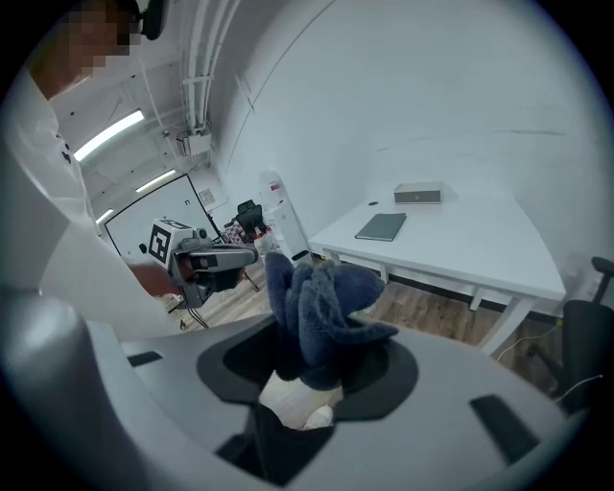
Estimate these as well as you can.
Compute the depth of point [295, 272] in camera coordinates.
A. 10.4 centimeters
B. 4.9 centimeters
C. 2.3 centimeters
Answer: A
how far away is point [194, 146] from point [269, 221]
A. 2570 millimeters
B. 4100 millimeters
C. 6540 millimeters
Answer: A
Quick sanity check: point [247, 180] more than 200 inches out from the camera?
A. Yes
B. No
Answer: B
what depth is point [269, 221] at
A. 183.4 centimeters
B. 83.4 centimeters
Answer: A
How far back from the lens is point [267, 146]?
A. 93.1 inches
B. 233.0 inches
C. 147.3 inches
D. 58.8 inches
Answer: D
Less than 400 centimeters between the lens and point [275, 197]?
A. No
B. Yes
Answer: B
